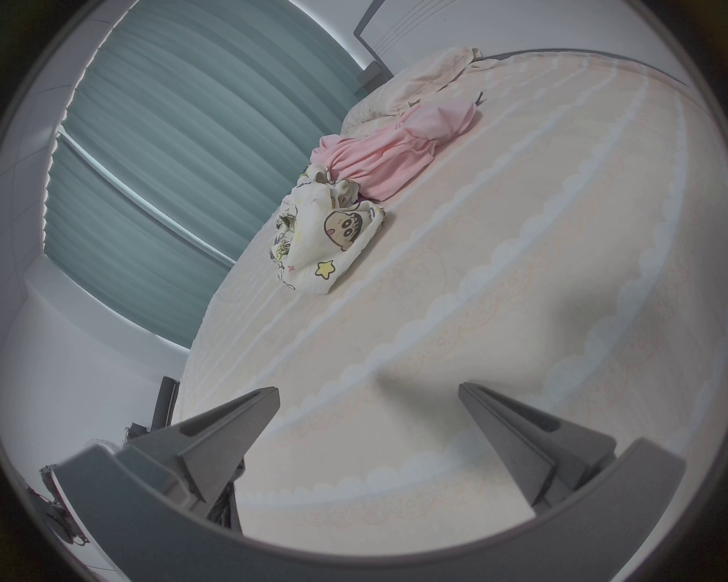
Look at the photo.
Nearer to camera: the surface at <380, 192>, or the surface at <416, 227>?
The nearer one is the surface at <416, 227>.

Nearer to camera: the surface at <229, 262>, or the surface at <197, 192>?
The nearer one is the surface at <197, 192>.

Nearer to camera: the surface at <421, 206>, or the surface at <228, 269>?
The nearer one is the surface at <421, 206>.

